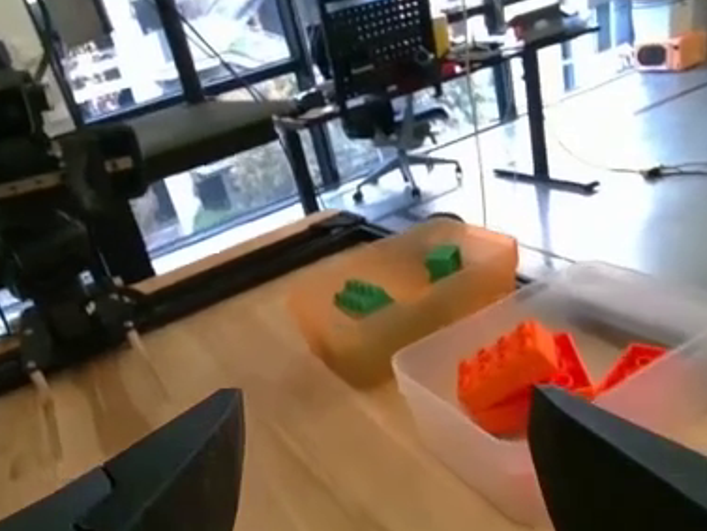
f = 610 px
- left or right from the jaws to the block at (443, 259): right
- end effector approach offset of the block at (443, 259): 416 mm
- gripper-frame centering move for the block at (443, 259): 82 mm right, 92 mm down
